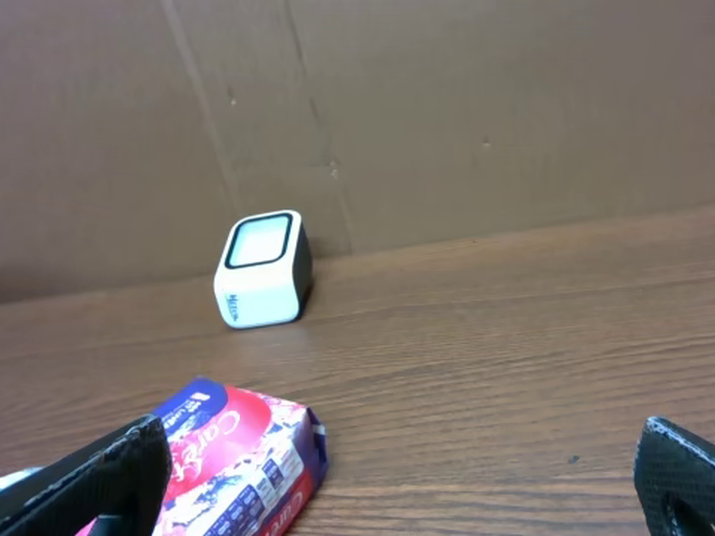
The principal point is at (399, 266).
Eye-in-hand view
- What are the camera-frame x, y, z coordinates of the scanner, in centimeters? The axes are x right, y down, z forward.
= (-14.4, 0.3, 51.1)
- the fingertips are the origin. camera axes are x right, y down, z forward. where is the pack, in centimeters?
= (-9.7, 7.5, 18.6)
